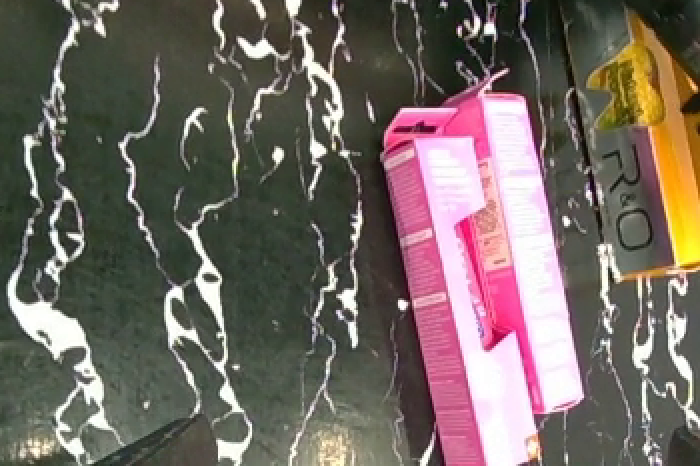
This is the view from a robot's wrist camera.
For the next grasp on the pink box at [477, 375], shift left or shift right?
right

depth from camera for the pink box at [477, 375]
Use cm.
approx. 36.0 centimeters

